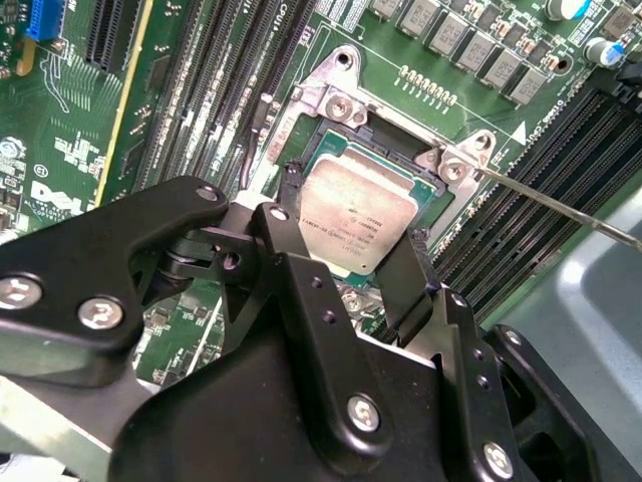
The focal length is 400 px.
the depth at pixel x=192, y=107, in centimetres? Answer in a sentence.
From the lens, pixel x=192, y=107 is about 13.3 centimetres away.
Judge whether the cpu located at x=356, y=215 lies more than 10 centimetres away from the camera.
yes
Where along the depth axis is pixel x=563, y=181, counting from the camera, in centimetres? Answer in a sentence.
The range from the camera to pixel x=563, y=181 is 14.3 centimetres.
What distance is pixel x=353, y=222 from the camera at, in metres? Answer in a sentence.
Pixel x=353, y=222 is at a depth of 0.147 metres.
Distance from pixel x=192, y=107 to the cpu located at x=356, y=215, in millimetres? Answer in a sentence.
Taking depth into account, the cpu located at x=356, y=215 and pixel x=192, y=107 are 68 millimetres apart.
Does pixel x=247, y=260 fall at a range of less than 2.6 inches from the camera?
no
